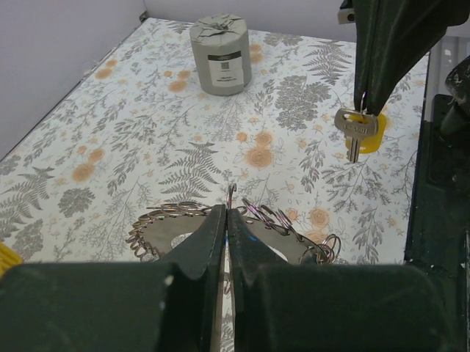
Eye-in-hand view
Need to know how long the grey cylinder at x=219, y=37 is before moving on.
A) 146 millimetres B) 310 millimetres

A

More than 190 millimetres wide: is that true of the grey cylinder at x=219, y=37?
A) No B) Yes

A

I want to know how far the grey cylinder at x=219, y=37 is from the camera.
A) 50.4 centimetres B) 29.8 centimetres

A

